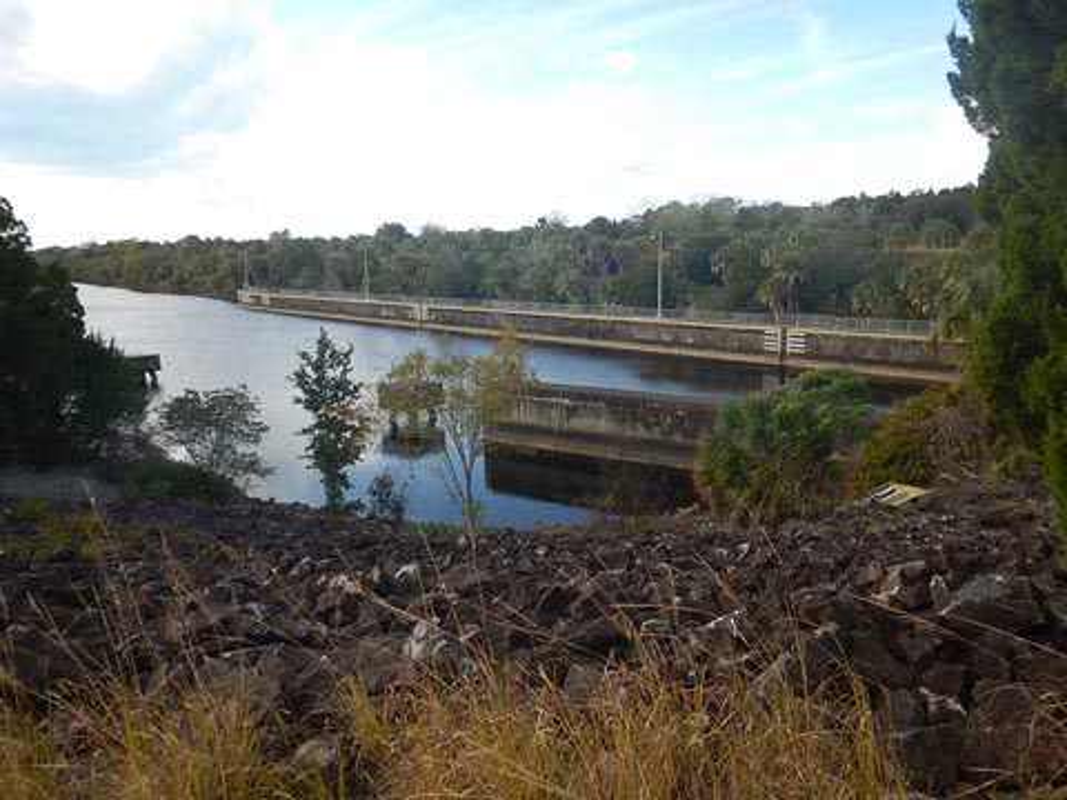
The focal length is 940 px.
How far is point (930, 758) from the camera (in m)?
2.699
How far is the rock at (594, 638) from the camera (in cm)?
381.6
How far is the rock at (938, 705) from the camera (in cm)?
315.4
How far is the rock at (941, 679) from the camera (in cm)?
342.6
